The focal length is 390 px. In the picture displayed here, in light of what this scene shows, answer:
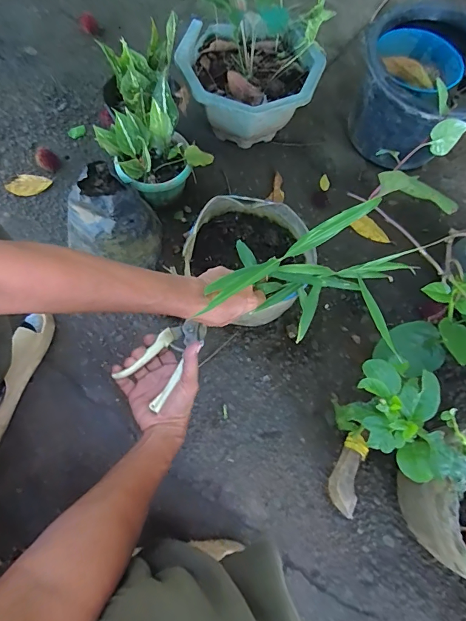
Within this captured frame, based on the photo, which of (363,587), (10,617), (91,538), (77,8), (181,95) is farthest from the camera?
(77,8)

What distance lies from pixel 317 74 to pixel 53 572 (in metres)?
0.798

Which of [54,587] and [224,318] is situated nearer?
[54,587]

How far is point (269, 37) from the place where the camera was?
0.754 m

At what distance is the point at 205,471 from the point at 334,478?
19.6 cm

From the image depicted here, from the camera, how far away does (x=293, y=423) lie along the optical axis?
671 millimetres

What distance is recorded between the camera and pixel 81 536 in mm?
324

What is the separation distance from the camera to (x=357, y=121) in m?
0.810

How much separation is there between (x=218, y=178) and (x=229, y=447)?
525 millimetres

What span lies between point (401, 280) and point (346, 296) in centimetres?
10.6

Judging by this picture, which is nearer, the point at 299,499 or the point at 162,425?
the point at 162,425

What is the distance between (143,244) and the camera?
0.654 m

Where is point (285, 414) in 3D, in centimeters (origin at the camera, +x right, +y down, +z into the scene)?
(8.6, 16.8, 67.4)

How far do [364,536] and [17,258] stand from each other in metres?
0.623

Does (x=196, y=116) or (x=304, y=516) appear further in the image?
(x=196, y=116)

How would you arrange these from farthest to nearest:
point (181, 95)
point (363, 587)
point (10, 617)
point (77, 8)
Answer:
point (77, 8) > point (181, 95) > point (363, 587) > point (10, 617)

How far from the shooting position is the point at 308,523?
633 millimetres

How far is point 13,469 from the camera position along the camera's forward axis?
621 mm

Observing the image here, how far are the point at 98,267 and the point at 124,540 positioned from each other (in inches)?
9.08

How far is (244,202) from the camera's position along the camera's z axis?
2.014 feet

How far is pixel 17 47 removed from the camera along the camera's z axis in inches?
33.86

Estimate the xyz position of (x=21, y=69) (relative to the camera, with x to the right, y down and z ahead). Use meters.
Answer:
(-0.487, -0.555, 0.842)

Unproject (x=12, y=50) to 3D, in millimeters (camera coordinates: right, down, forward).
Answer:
(-524, -618, 864)
